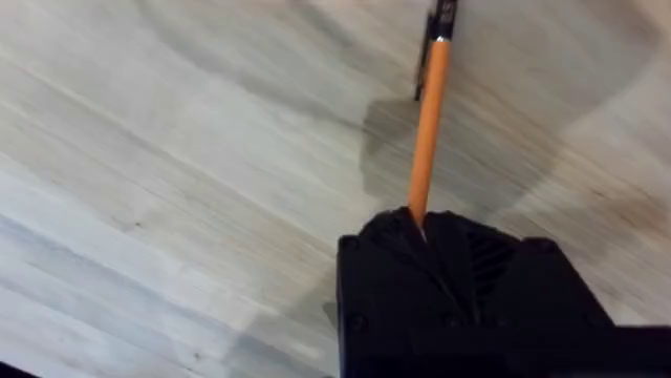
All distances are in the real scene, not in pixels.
The distance separating the spot at pixel (511, 206) and the spot at pixel (389, 86) is roughly 120 mm.
The distance separating the spot at pixel (591, 112) and the spot at pixel (215, 18) is roughly 228 mm.
The distance separating the spot at pixel (133, 87) and the spot at pixel (169, 231) is roughly 116 mm.
The z-distance from the camera to the spot at pixel (215, 18) is 221 mm.
